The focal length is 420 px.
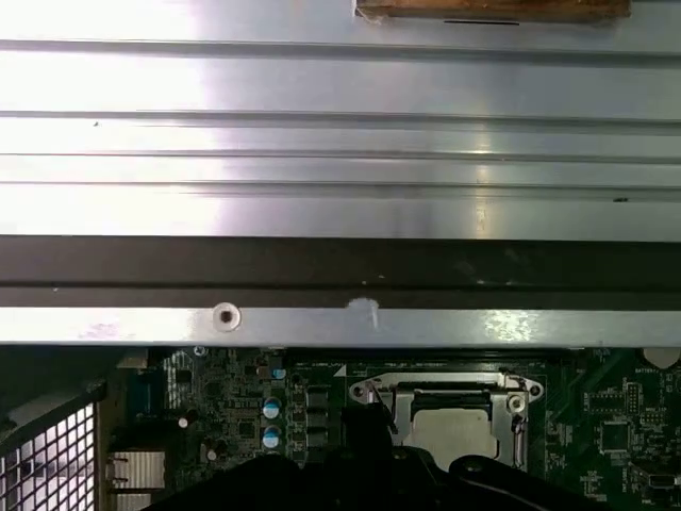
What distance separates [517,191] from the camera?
254 mm

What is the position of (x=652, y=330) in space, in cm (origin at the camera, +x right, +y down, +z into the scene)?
(5.4, 1.2, 7.2)

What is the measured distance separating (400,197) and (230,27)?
0.138 metres

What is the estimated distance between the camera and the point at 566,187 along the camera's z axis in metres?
0.255

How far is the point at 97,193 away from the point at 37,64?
0.077 metres

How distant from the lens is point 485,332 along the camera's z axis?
7.2 centimetres

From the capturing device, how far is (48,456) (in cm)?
15.0

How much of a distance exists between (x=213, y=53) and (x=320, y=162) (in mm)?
86

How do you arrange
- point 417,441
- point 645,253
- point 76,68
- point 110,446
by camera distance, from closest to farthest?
point 645,253 < point 110,446 < point 417,441 < point 76,68

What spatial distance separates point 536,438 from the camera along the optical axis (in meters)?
0.223

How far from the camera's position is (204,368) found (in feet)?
0.715

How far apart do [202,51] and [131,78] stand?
0.043 metres

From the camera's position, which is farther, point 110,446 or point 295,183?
point 295,183

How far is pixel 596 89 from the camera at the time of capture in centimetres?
24.9

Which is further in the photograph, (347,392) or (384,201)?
(384,201)

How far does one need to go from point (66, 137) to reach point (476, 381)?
26.4cm

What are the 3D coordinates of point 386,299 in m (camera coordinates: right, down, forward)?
(0.008, 0.007, 0.071)

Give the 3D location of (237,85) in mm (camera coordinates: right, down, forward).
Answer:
(-58, -100, 241)

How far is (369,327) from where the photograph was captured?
0.071m

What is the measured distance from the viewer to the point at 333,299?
7.1 centimetres

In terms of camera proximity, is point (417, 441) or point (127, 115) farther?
point (127, 115)

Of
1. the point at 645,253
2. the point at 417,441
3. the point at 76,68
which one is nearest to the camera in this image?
the point at 645,253

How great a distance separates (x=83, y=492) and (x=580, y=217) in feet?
0.957
